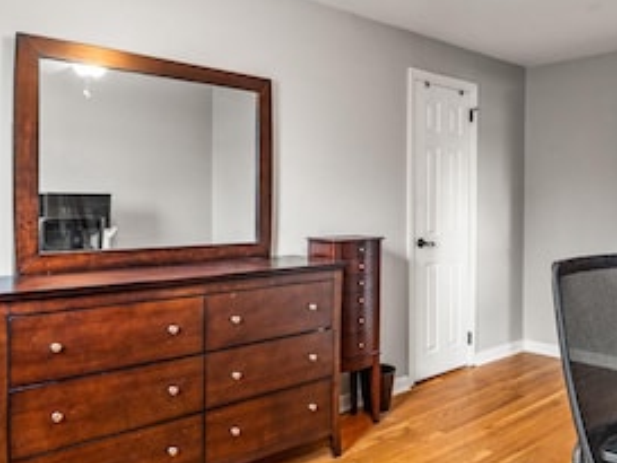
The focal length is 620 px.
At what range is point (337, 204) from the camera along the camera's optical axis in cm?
370

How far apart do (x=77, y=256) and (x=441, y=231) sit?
2.52 meters

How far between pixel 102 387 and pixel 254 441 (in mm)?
754

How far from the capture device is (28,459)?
2.18 metres

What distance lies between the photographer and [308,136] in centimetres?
354

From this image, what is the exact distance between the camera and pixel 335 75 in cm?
366

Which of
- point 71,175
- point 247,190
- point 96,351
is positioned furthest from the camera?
point 247,190

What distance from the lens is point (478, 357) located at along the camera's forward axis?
4686 mm

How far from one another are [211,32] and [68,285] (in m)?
1.49

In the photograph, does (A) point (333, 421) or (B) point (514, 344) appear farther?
(B) point (514, 344)

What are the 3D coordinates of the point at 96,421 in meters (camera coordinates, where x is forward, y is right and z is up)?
(2.30, -0.73, -0.66)

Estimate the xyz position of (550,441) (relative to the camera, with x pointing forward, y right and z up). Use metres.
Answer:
(3.15, 1.26, -1.08)

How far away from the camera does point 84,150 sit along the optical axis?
2.73 m

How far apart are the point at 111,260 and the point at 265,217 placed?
2.72ft

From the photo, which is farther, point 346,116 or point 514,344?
point 514,344

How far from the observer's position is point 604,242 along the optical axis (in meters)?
4.51

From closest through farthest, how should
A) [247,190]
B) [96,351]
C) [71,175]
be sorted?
[96,351] < [71,175] < [247,190]

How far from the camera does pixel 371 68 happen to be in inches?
151

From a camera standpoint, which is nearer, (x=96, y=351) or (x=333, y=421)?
(x=96, y=351)

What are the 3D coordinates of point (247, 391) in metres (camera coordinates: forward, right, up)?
(2.72, -0.24, -0.68)

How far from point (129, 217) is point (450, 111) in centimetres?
252

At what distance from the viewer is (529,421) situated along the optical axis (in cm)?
346

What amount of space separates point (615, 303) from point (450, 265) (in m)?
2.95
